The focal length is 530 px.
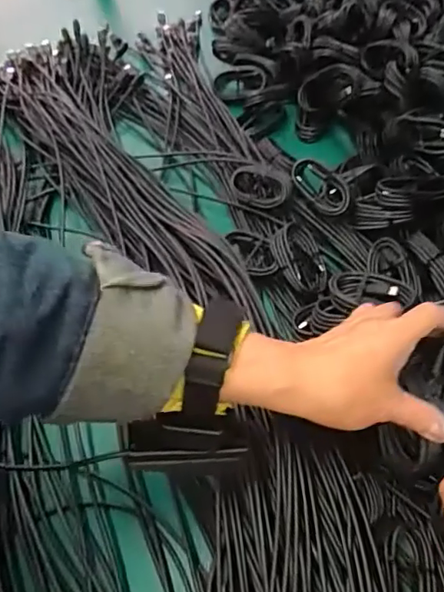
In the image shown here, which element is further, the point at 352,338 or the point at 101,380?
the point at 352,338

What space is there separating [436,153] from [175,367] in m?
0.387

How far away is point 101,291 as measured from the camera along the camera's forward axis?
0.945 ft

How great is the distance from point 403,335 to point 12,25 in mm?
1036

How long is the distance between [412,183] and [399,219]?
36mm

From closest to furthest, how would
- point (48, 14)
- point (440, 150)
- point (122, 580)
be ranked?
point (122, 580) < point (440, 150) < point (48, 14)

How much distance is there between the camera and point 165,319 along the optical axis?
0.953 feet

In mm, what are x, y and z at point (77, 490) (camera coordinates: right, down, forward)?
(-107, 150, 440)

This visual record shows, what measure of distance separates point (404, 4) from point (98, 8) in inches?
21.73

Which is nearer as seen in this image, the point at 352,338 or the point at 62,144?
the point at 352,338

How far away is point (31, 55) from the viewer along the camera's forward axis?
2.511ft

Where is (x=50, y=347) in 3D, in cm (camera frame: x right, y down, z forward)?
(-8.0, 2.4, 27.7)

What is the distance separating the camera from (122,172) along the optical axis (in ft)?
1.962

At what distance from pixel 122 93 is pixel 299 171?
32.2cm

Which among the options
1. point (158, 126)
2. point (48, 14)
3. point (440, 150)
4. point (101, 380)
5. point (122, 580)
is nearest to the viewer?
point (101, 380)

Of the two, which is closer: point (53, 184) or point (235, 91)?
point (53, 184)

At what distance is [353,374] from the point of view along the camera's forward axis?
0.308 metres

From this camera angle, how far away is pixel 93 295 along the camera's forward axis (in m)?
0.288

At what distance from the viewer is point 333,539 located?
1.110 ft

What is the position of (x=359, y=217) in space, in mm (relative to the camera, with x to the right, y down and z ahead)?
(134, -75, 499)

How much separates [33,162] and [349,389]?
508 millimetres

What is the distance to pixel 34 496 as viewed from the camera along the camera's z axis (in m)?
0.444

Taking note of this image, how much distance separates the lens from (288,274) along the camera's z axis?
1.597 feet
